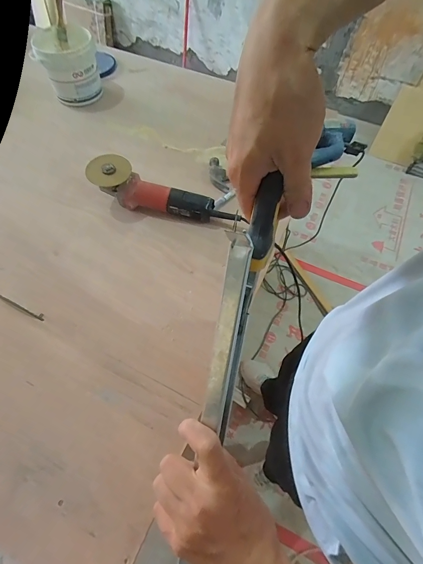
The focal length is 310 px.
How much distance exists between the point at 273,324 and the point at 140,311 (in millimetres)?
909

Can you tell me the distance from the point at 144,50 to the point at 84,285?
6.731ft

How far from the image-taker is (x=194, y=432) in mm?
262

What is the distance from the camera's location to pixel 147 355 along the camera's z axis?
56.7 cm

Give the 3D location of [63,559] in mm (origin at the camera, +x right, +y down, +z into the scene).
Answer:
(-203, 381, 426)

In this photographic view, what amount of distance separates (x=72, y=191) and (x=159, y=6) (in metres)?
1.72

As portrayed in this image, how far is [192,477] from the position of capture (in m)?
0.27

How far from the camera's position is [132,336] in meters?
0.58

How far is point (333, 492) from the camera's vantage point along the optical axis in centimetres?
33.7

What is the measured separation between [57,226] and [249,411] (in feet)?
3.13

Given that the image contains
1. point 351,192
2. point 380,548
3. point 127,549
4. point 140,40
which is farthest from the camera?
point 140,40

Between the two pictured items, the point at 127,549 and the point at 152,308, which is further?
the point at 152,308

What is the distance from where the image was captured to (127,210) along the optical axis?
0.72m

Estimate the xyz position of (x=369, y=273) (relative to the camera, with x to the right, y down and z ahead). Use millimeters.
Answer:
(775, -43, 1520)

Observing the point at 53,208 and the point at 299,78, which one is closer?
the point at 299,78

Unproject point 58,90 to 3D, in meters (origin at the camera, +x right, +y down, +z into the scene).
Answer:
(-0.424, -0.531, 0.859)

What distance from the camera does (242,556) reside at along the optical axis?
0.842 ft

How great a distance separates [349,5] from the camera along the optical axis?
0.656 ft

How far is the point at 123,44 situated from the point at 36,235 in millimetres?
1989

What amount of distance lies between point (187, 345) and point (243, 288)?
1.169 feet

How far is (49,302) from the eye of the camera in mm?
609

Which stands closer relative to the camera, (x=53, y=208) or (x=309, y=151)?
(x=309, y=151)

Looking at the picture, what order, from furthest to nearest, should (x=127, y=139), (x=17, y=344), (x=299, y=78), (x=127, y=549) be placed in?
(x=127, y=139) > (x=17, y=344) > (x=127, y=549) > (x=299, y=78)
